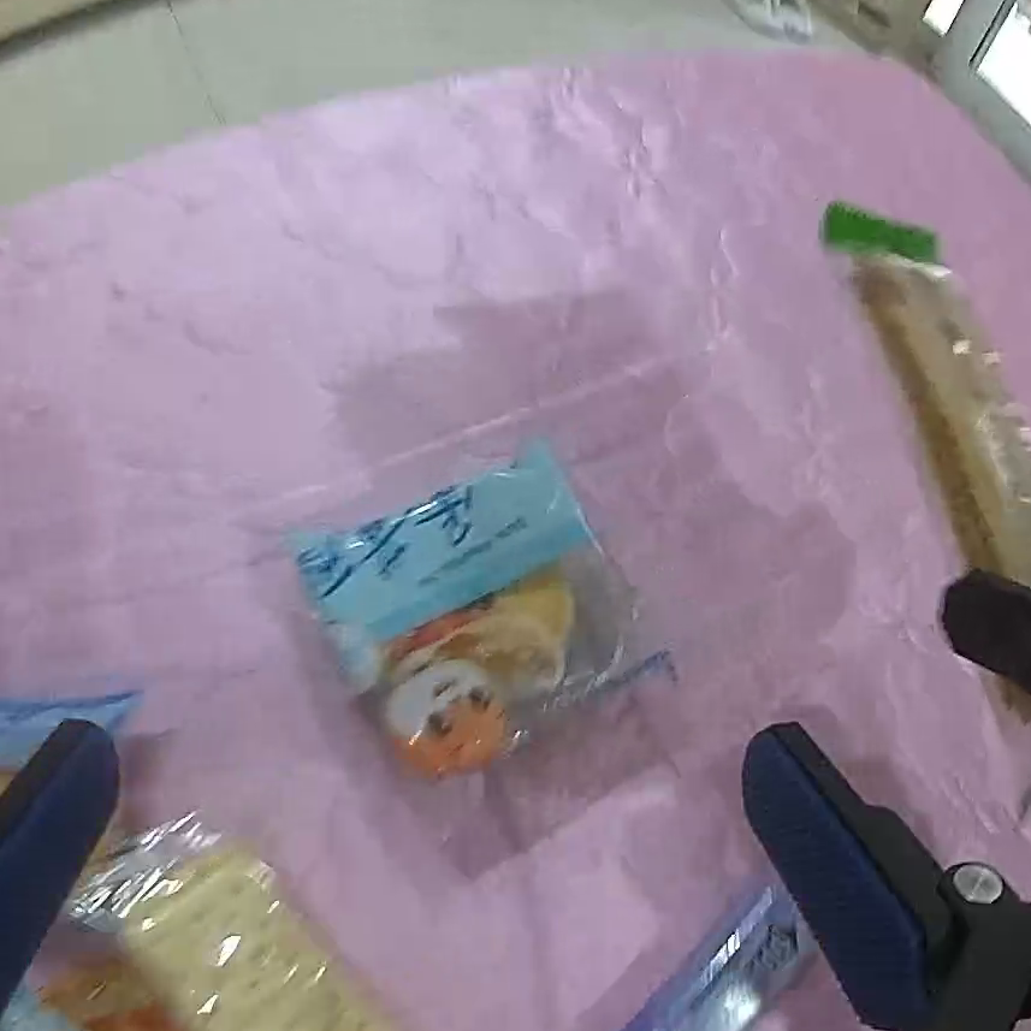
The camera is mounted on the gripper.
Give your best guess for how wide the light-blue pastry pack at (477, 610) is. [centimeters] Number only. 6.9
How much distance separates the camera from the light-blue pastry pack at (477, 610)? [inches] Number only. 6.7
